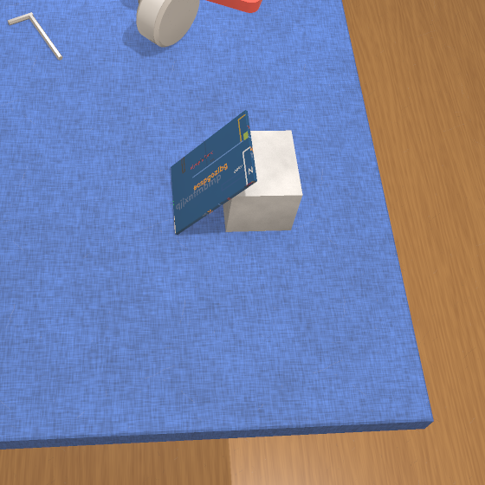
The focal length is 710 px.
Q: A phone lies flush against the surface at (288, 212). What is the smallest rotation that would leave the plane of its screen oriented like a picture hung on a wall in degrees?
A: 0°
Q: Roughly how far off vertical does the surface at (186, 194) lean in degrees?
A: 37°
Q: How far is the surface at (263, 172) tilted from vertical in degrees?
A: 90°
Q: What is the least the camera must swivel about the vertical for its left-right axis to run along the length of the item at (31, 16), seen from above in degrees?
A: 56°
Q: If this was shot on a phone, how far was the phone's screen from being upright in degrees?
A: 58°
